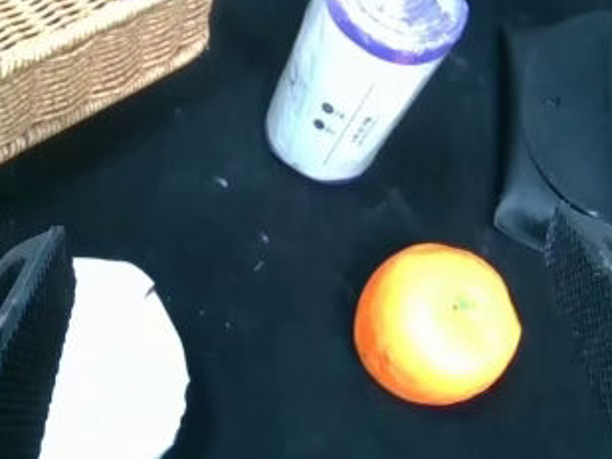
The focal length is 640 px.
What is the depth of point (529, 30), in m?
0.41
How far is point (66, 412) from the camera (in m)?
0.25
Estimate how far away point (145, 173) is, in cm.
32.8
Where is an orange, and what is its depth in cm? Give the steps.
Position in the image: (438, 323)
Opposite edges: (360, 306), (517, 345)
Size in pixels = sqrt((517 - 360)**2 + (345 - 306)**2) = 162 px
True size ~ 7.2 cm
Depth = focal length * true size / size in pixels = 640 * 7.2 / 162 = 28.4 cm
